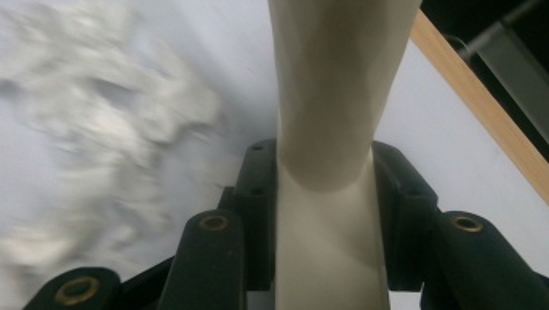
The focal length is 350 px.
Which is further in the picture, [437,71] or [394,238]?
[437,71]

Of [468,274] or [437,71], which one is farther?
[437,71]

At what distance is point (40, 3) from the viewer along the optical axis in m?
0.15

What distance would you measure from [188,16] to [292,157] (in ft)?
0.42

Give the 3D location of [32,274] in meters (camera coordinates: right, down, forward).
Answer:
(-0.074, 0.037, 0.110)

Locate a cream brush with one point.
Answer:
(330, 72)

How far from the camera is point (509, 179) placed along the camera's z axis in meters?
0.25

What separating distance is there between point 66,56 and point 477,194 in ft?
0.80

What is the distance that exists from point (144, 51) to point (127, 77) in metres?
0.02

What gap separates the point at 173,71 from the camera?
16.6cm

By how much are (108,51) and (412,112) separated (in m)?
0.18

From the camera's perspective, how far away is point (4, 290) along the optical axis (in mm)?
105

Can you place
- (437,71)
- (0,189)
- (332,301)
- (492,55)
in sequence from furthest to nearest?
(492,55), (437,71), (0,189), (332,301)

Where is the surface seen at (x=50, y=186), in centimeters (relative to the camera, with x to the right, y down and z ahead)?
(-7.7, 1.1, 12.3)

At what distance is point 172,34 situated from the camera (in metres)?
0.17

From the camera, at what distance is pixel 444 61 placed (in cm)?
31.6

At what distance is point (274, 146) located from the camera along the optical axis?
0.11m

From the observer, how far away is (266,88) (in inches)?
7.33
